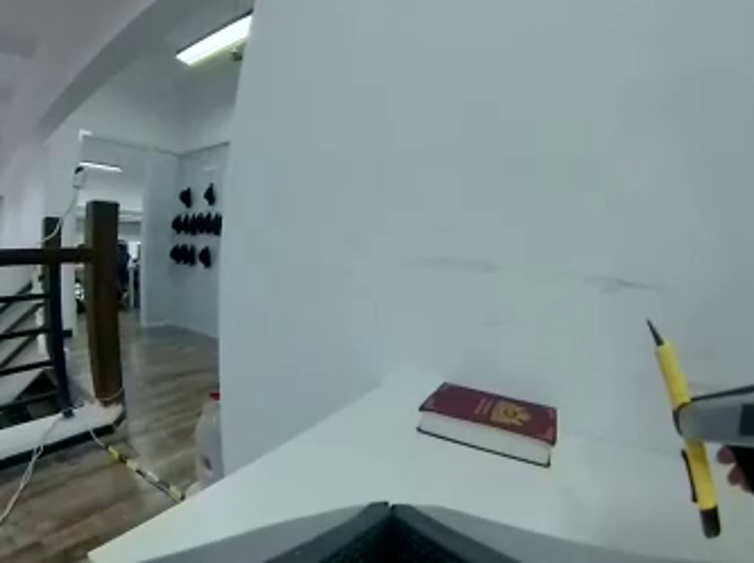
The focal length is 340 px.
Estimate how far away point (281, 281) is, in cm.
85.9
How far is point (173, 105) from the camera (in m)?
3.570
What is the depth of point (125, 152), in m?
3.527
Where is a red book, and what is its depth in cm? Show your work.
Position in the image: (463, 414)
Opposite edges: (423, 405), (554, 438)
Apparent size = sqrt((554 - 423)^2 + (438 - 405)^2) = 135 px
True size ≈ 22.0 cm
Depth = focal length * true size / apparent size = 340 * 22.0 / 135 = 55.4 cm
